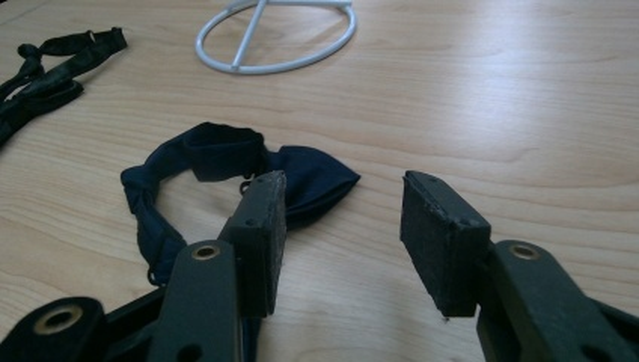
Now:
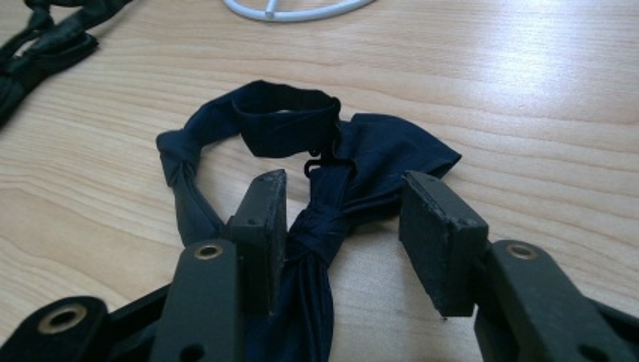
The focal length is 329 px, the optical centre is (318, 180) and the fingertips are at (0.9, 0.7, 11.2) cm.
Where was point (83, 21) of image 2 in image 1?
[71, 70]
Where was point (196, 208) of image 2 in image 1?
[159, 229]
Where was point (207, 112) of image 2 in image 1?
[164, 150]
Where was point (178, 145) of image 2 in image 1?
[139, 178]
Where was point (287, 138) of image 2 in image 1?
[223, 165]
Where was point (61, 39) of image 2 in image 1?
[49, 85]
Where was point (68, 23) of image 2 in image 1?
[57, 71]
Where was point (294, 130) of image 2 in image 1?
[228, 158]
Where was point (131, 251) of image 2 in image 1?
[101, 268]
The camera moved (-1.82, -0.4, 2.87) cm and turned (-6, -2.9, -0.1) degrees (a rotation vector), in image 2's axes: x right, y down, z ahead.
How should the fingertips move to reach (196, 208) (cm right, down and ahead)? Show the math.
In image 1: (159, 229)
Lens distortion: small, but the parallax is too slight for a reliable depth
Depth by eye ≈ 10.8 cm
Right of the camera = (x - centre x) × depth / focal length = (196 - 318) × 10.8 / 329 = -4.0 cm
Down from the camera = (y - centre y) × depth / focal length = (208 - 180) × 10.8 / 329 = 0.9 cm
From the fingertips = (right, down, depth) - fingertips = (-4.0, 0.9, 10.8) - (0.9, 0.7, 11.2) = (-4.9, 0.2, -0.4) cm
Between the fingers? maybe
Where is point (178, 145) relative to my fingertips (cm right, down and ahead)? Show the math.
In image 1: (139, 178)
Lens distortion: small, but the parallax is too slight for a reliable depth
Depth by eye ≈ 13.4 cm
Right of the camera = (x - centre x) × depth / focal length = (178 - 318) × 13.4 / 329 = -5.7 cm
Down from the camera = (y - centre y) × depth / focal length = (145 - 180) × 13.4 / 329 = -1.4 cm
From the fingertips = (right, down, depth) - fingertips = (-5.7, -1.4, 13.4) - (0.9, 0.7, 11.2) = (-6.6, -2.1, 2.2) cm
Between the fingers? no
